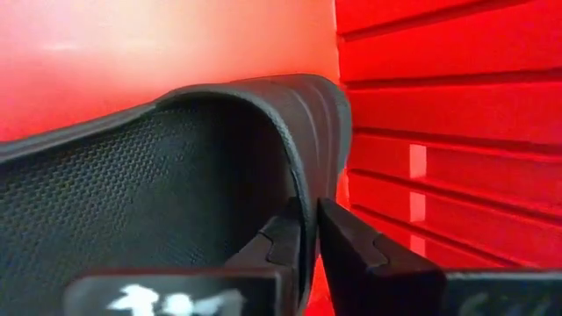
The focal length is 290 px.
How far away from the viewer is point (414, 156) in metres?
0.175

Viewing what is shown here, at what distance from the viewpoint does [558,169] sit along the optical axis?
0.124 m

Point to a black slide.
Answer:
(158,184)

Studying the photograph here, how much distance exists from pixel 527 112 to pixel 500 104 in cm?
1.1

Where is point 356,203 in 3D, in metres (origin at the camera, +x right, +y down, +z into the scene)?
(0.058, 0.035, 0.224)

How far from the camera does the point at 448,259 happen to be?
176mm

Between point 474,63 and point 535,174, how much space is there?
59 mm

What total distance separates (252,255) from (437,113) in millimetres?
141

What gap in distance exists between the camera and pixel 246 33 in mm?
163

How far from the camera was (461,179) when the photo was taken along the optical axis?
0.513 feet

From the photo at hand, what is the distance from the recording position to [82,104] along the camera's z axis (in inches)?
4.93

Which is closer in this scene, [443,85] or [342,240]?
[342,240]

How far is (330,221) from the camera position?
8.4 centimetres

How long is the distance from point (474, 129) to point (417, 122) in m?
0.031

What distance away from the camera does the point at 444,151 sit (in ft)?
0.524

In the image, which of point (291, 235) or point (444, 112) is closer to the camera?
point (291, 235)

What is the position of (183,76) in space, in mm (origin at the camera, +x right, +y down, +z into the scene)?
(-51, -43, 147)

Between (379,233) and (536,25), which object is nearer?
(379,233)
